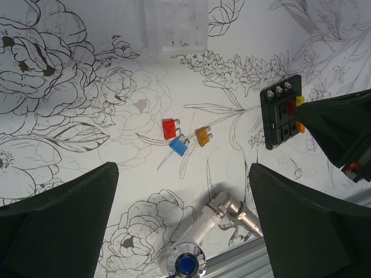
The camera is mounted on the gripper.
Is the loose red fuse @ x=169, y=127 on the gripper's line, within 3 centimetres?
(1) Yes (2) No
2
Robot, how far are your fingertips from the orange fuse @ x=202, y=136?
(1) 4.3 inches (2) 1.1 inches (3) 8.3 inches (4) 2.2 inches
1
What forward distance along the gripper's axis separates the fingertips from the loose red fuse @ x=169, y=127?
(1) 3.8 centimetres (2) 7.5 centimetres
2
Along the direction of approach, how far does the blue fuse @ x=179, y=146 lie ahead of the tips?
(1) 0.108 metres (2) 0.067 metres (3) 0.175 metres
2
